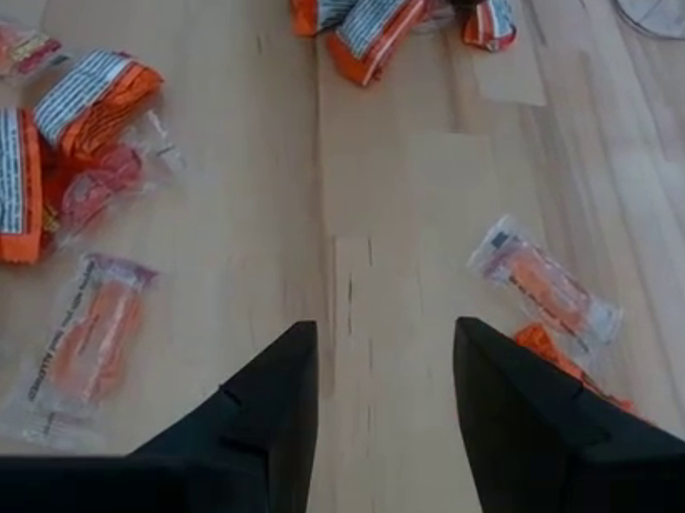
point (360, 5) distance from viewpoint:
279 millimetres
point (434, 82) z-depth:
301 millimetres
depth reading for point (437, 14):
318 millimetres
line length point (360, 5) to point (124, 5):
122 millimetres
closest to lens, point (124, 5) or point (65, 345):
point (65, 345)
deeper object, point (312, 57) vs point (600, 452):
point (312, 57)
